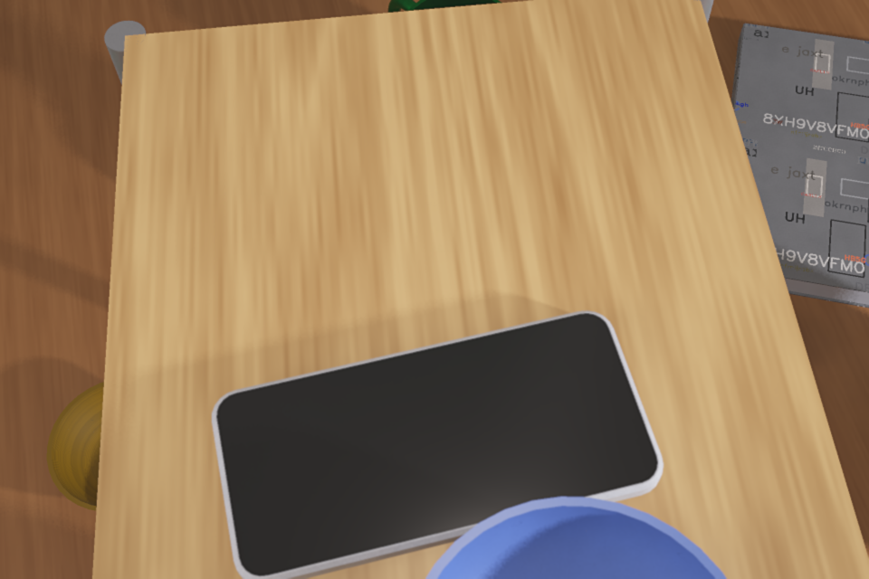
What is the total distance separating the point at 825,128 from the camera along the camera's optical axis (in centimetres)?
82.7

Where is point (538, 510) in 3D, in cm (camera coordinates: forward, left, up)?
(35.1, -3.3, -7.0)

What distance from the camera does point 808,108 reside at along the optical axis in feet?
2.748

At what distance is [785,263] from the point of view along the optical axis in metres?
0.768

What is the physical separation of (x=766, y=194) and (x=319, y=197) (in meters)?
0.450

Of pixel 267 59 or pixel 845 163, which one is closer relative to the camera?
pixel 267 59

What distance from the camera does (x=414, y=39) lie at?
49.4 cm

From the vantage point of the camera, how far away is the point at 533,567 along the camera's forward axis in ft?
1.188

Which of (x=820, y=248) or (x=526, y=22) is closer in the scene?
(x=526, y=22)

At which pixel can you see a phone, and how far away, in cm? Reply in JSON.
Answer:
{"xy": [427, 445], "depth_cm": 38.6}

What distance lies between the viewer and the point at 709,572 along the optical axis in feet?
1.113

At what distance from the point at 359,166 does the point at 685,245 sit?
136mm

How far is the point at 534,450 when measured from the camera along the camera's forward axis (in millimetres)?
385

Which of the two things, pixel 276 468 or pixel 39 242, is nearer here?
pixel 276 468

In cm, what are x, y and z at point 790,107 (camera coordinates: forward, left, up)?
(83.8, -26.8, 13.7)

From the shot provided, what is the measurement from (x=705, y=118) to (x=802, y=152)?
15.09 inches

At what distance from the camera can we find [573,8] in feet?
1.644

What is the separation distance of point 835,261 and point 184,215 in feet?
1.625
